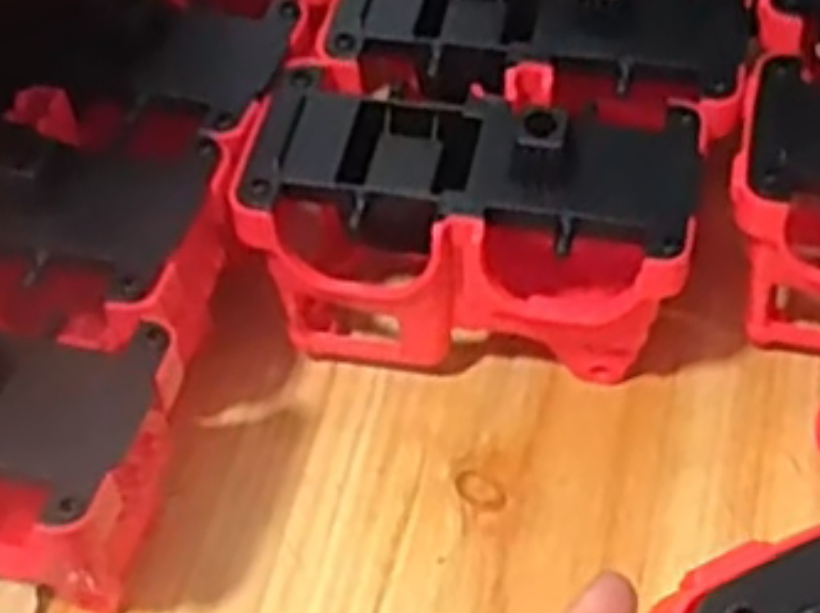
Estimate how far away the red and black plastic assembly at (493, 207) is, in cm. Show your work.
Edges: (229, 200), (693, 256)
True span ~ 16.5 cm
Apparent span = sqrt((693 - 229)**2 + (256 - 200)**2) = 467 px
Focal length ~ 1420 px
Distance from the camera = focal length * true span / apparent span = 1420 * 16.5 / 467 = 50.2 cm
